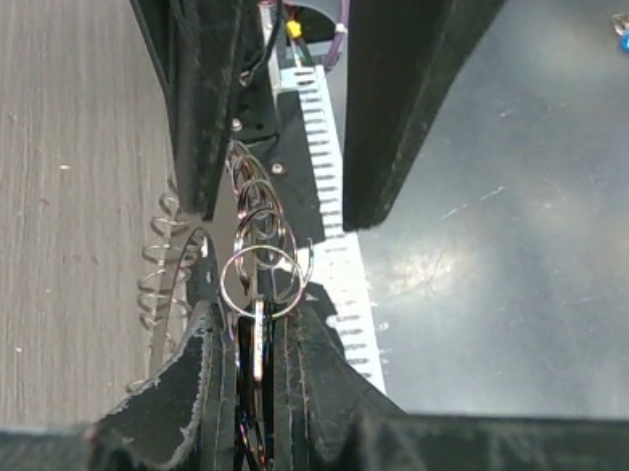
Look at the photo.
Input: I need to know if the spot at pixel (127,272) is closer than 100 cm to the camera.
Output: yes
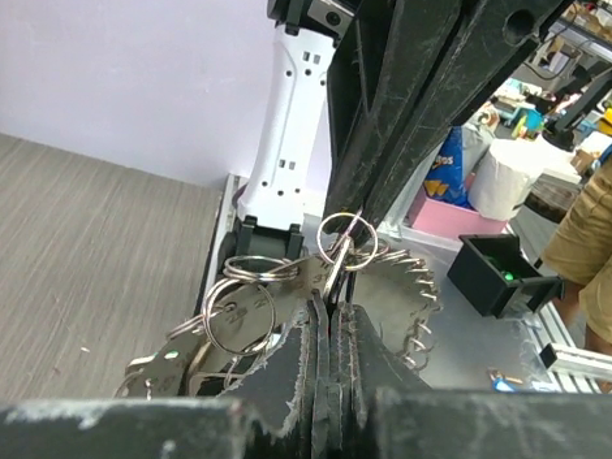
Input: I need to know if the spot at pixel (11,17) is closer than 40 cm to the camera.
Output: no
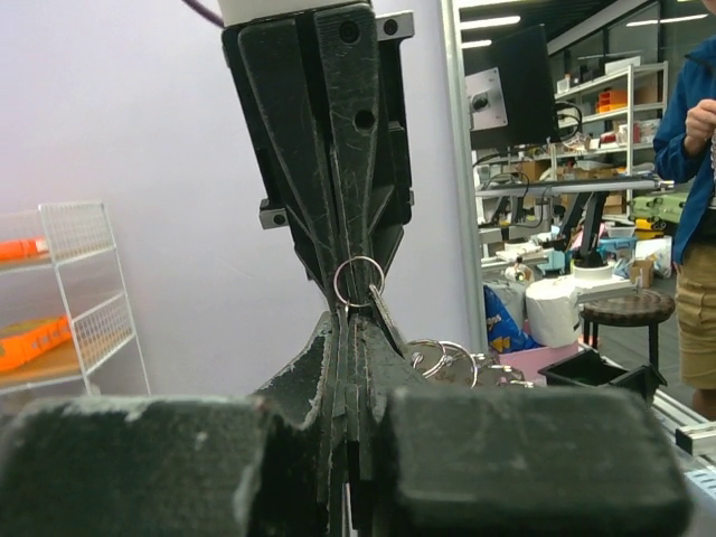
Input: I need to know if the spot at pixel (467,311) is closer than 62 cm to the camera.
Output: no
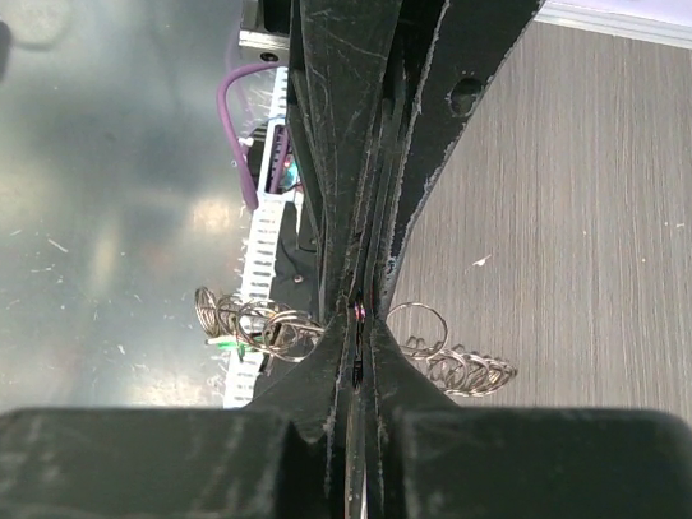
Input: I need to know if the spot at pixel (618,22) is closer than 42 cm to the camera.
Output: no
